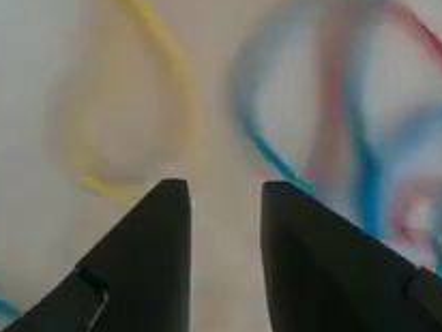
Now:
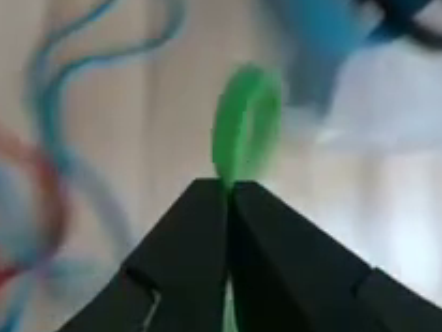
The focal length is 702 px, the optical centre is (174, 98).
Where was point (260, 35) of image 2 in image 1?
out of view
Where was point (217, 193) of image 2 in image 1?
on the gripper
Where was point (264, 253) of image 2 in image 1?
on the gripper
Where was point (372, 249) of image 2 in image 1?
out of view
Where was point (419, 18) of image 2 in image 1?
out of view
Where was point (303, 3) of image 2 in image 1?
out of view
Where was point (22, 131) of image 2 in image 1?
out of view
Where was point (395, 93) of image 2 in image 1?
out of view
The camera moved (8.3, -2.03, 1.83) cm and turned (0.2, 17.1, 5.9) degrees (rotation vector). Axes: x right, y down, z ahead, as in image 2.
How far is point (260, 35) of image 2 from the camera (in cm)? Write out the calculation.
In image 1: out of view, so can't triangulate
Depth by eye ≈ 30.2 cm
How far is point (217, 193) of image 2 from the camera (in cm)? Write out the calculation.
In image 1: it moves with the camera, so can't triangulate
Depth by eye ≈ 9.9 cm
